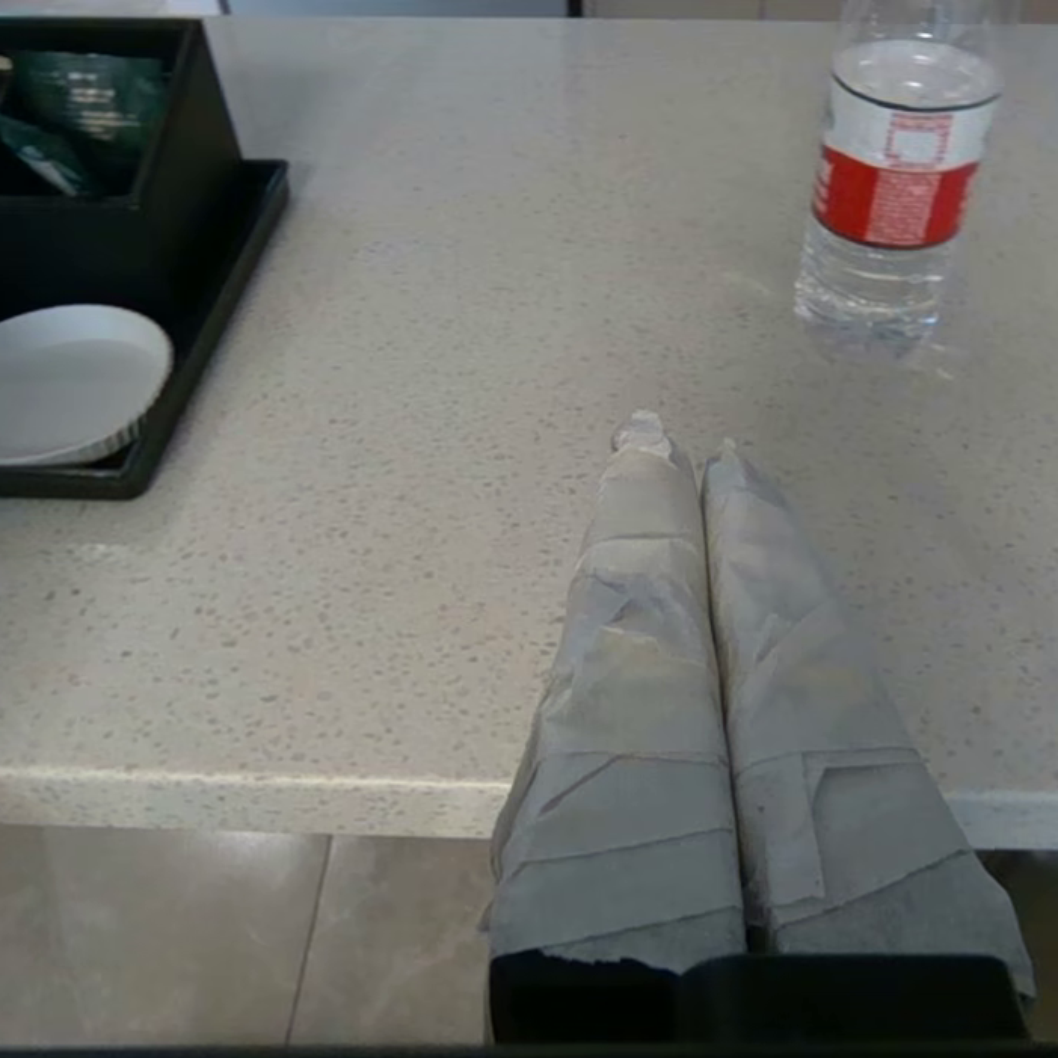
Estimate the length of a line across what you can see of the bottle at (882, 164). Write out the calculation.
Real size: about 6.3 cm
Opposite edges: (821, 154), (971, 180)
Size in the image = sqrt((971 - 821)^2 + (180 - 154)^2) = 152 px
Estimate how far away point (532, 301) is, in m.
0.470
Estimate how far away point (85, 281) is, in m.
0.443
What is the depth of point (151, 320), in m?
0.429
